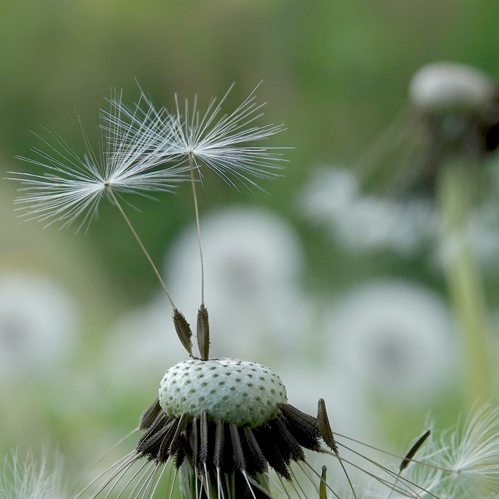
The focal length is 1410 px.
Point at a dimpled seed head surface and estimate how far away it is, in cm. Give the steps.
Position in the image: (221, 390)
Edge pixels: (159, 386), (285, 396)
Size in the image = sqrt((285 - 159)^2 + (396 - 386)^2) = 126 px
Real size: about 1.1 cm
Distance = focal length * real size / size in the image = 1410 * 1.1 / 126 = 12.3 cm
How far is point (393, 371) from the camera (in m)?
0.329
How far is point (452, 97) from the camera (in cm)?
18.4
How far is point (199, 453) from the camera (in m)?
0.128
